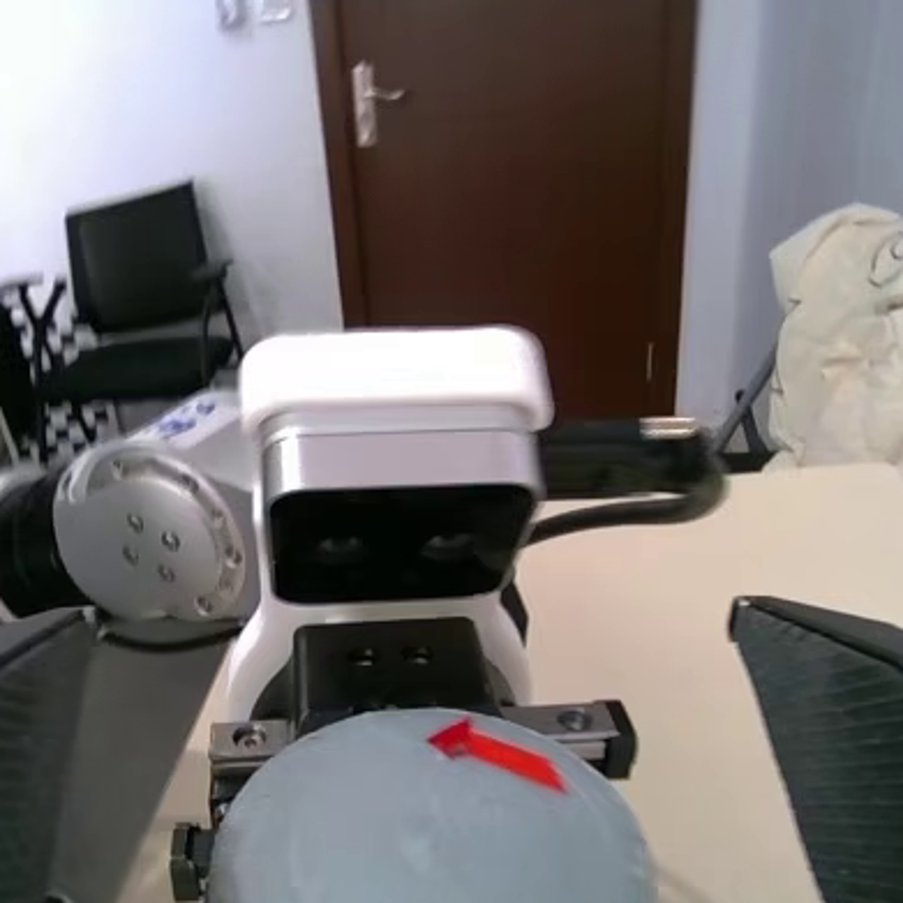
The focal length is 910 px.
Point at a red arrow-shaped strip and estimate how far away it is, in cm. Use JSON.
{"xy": [458, 740], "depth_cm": 10.6}
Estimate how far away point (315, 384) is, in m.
0.131
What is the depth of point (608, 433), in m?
0.155
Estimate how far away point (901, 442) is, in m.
1.019
